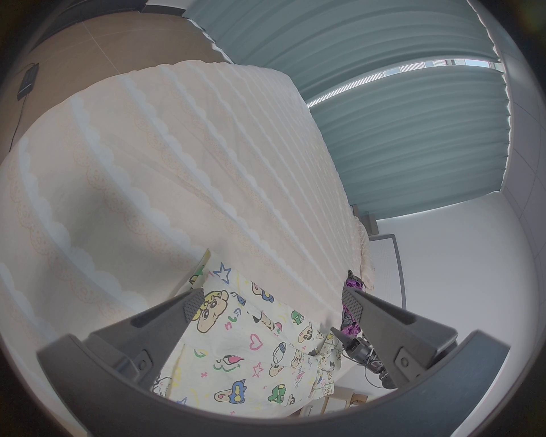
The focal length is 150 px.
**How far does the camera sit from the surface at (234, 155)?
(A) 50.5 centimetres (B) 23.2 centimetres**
B

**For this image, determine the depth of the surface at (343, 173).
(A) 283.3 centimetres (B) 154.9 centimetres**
B

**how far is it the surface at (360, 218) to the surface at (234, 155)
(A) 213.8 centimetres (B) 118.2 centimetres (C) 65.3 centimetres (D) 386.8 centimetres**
A

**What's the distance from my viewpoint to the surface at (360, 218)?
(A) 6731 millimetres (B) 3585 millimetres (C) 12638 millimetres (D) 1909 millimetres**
D

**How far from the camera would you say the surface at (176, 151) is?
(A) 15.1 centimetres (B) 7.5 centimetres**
A

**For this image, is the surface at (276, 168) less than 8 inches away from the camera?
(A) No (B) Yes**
A

